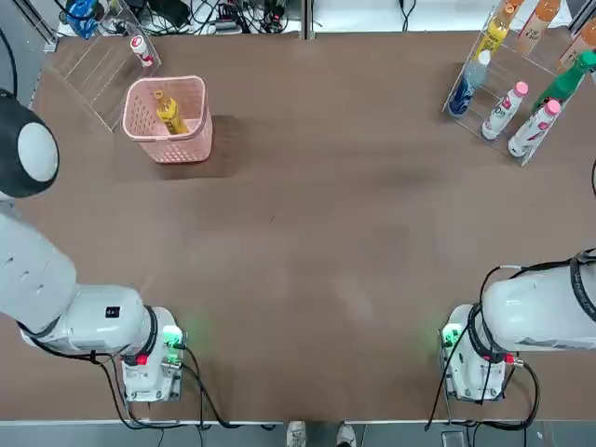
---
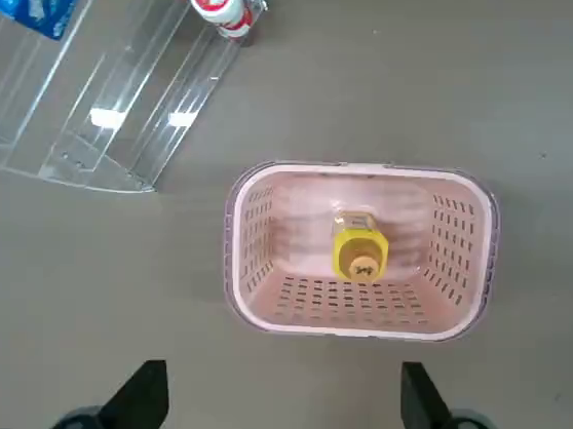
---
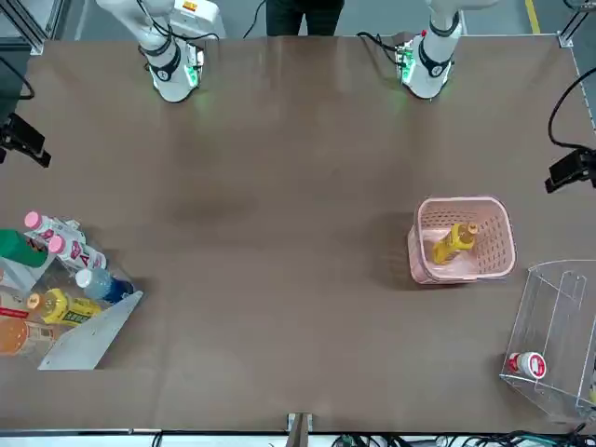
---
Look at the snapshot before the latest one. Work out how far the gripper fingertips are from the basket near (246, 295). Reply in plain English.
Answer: Straight-line range from the fingertips to the basket near (246, 295): 12.8 inches.
